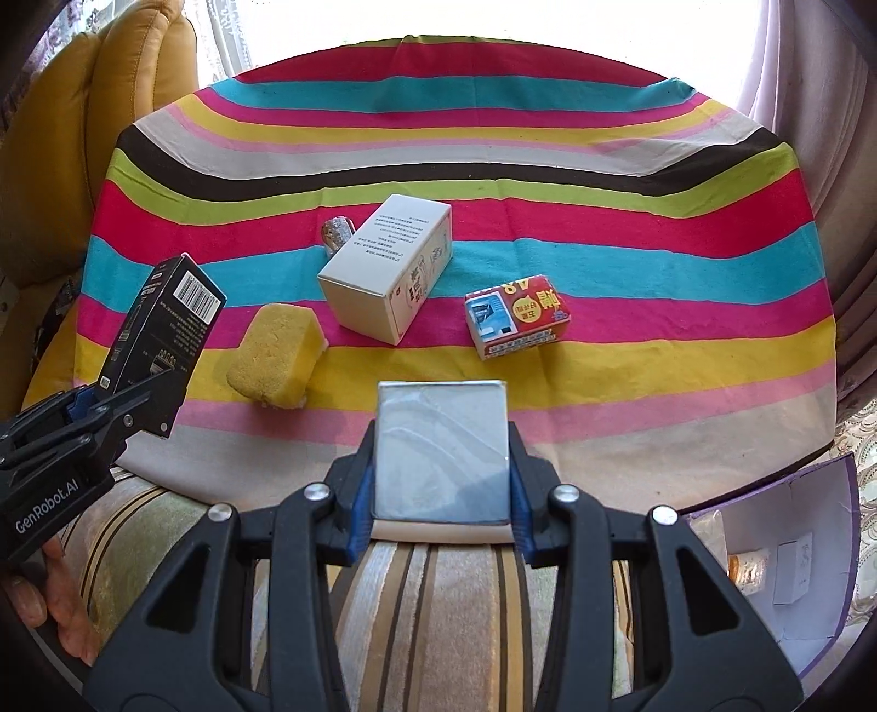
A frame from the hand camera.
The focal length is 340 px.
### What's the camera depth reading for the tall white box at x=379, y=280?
0.188 m

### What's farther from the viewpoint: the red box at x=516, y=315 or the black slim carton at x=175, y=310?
The red box

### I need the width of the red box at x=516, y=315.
0.043 m

